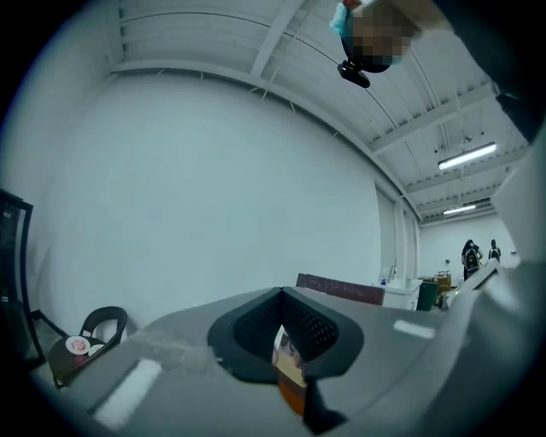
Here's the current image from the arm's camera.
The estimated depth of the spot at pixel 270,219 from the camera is 34.4 in.
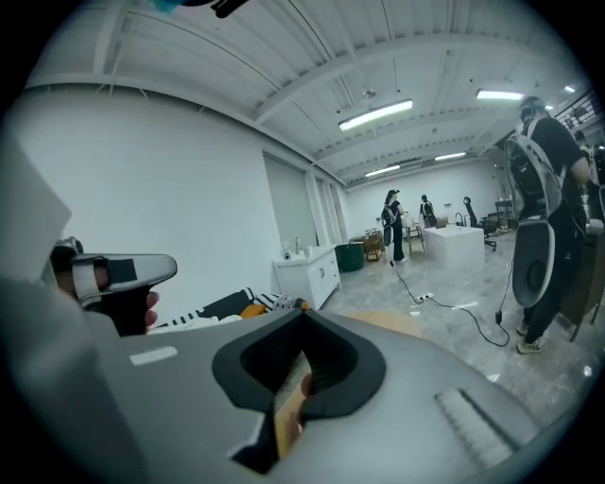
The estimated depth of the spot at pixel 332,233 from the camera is 155.4 in.
